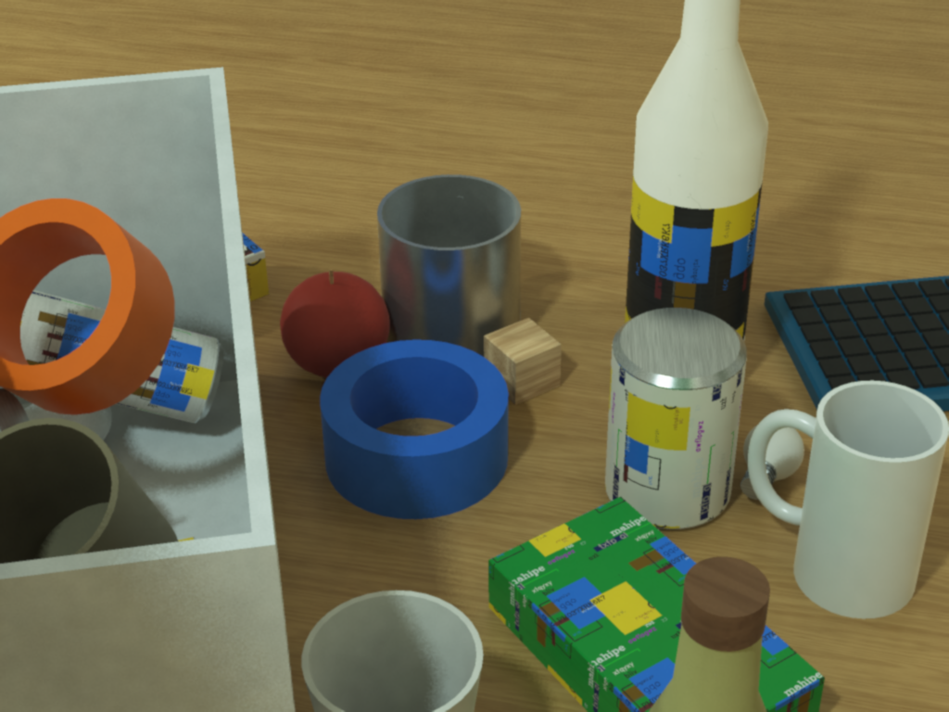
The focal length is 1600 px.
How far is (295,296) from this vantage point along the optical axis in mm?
1017

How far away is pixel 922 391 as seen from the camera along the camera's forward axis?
100.2 cm

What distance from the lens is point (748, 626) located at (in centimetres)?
55.6

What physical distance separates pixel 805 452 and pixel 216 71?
418 millimetres

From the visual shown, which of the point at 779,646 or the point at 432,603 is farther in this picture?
the point at 779,646

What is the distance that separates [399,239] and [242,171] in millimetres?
303

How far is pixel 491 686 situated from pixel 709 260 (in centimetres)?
28.4

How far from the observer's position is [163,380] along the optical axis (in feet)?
3.081

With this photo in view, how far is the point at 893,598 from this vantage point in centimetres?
86.2

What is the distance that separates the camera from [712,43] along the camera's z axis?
0.882 metres

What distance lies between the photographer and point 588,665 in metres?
0.796

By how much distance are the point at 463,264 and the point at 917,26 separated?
0.662 m

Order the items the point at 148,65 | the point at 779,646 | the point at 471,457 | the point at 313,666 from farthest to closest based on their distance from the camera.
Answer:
the point at 148,65 → the point at 471,457 → the point at 779,646 → the point at 313,666

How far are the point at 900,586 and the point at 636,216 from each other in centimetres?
26.3

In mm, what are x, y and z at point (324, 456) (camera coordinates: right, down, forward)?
(-90, 60, 963)

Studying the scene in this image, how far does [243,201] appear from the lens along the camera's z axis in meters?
1.220

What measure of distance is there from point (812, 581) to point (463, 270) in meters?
0.287

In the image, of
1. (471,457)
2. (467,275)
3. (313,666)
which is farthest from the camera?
(467,275)

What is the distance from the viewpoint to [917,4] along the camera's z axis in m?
1.492

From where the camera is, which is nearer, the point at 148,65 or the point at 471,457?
the point at 471,457

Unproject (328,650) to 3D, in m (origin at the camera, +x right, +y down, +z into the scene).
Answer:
(-0.068, 0.136, 0.744)

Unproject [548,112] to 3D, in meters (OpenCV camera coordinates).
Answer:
(0.061, -0.202, 1.329)

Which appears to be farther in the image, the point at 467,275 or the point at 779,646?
the point at 467,275
